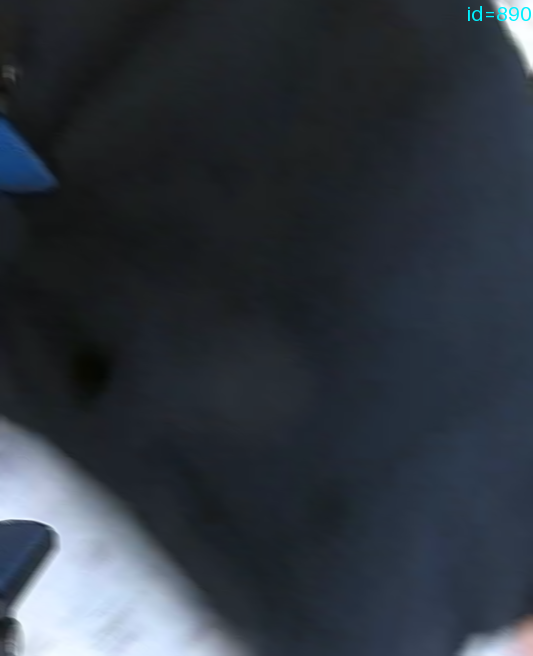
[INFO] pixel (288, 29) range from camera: 173 mm.
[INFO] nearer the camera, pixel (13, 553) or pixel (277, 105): Pixel (13, 553).
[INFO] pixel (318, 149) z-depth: 170 mm.
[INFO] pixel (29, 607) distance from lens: 178 mm.
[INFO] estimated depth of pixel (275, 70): 171 mm.
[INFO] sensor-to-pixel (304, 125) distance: 170 mm.
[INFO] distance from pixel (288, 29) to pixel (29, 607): 207 mm.
